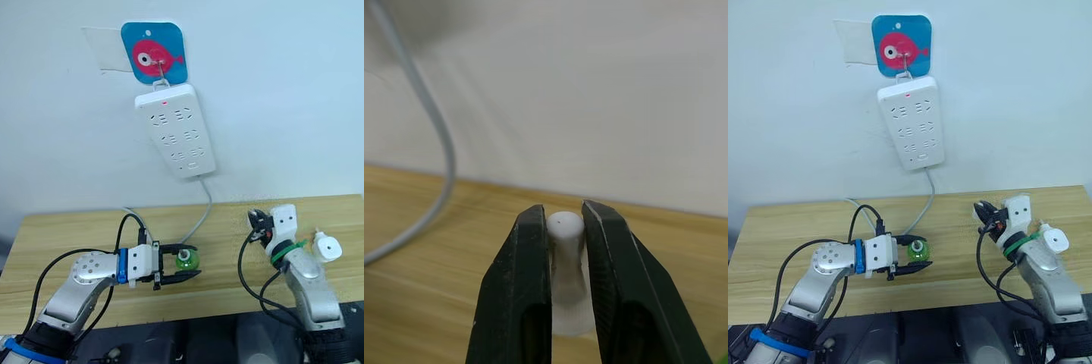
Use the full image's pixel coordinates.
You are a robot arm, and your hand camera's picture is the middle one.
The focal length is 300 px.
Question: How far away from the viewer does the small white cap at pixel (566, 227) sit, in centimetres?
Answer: 9.0 centimetres

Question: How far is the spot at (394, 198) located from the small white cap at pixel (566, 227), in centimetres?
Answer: 25.4 centimetres

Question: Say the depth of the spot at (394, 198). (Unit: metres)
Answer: 0.290 metres

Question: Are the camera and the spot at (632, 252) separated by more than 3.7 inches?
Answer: No

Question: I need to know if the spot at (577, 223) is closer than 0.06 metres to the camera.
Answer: No

